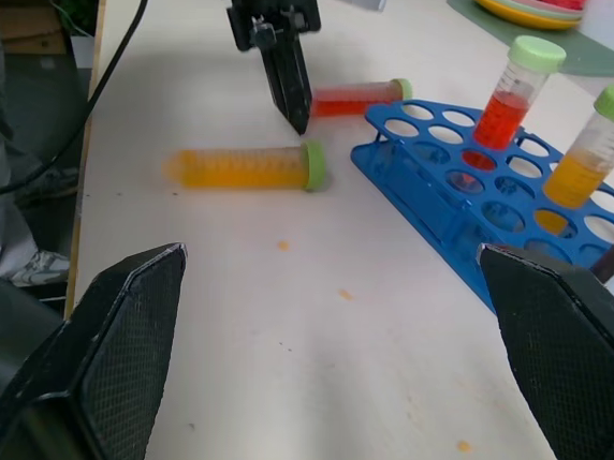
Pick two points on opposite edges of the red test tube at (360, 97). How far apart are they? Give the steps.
True span ≈ 2.7 cm
Endpoints: (359, 84), (363, 114)
Span in pixels = sqrt((363 - 359)^2 + (114 - 84)^2) = 30 px
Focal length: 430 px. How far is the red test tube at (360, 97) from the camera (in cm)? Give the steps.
Distance = focal length * true span / span in pixels = 430 * 2.7 / 30 = 38.7 cm
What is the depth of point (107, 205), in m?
0.279
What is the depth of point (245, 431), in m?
0.191
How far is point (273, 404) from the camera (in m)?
0.201
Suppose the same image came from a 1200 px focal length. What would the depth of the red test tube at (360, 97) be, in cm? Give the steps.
Distance = focal length * true span / span in pixels = 1200 * 2.7 / 30 = 108.0 cm
